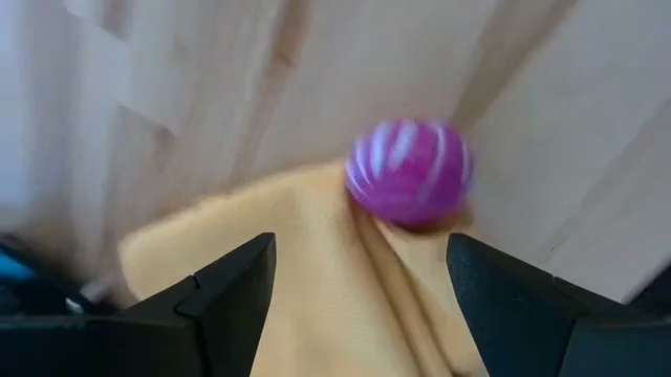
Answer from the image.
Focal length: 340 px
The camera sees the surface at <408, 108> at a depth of 17 cm.
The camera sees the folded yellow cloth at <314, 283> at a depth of 19 cm.
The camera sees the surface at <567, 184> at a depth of 17 cm.
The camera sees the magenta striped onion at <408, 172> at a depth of 14 cm.
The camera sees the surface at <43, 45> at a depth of 22 cm.
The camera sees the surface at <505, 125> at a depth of 17 cm.
